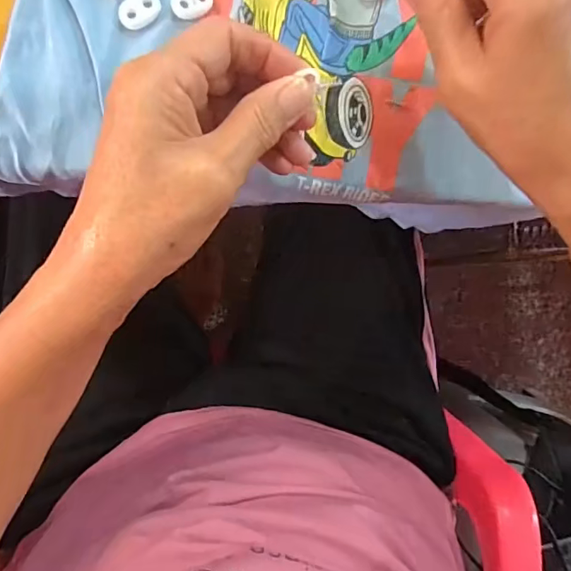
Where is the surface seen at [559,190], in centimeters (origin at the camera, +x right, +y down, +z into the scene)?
(12.1, -4.2, 22.5)

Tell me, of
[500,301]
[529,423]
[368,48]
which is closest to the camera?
[368,48]

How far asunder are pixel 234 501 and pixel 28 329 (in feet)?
0.572

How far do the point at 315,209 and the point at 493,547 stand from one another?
0.295 m

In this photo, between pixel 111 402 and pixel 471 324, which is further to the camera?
pixel 471 324

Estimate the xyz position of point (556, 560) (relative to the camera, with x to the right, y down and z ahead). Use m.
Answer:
(0.284, 0.288, 0.557)

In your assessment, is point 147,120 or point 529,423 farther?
point 529,423

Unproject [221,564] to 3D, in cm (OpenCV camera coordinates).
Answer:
(-3.2, 13.8, 25.5)

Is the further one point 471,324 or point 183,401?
point 471,324

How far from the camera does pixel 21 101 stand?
0.246 m

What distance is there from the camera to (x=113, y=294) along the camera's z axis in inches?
7.64

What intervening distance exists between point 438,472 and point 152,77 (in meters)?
0.388

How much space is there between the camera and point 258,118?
0.203 meters

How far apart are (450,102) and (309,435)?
24.6 cm

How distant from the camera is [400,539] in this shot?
1.034ft

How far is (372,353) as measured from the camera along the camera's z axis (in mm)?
431

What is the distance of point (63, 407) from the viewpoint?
249 millimetres

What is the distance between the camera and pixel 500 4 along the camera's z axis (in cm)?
20.2

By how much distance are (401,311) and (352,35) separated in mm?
243

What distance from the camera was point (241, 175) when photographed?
201 millimetres

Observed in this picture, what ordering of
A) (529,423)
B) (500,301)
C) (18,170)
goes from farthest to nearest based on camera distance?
(500,301) → (529,423) → (18,170)

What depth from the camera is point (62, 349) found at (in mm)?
199

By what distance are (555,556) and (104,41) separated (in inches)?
25.14
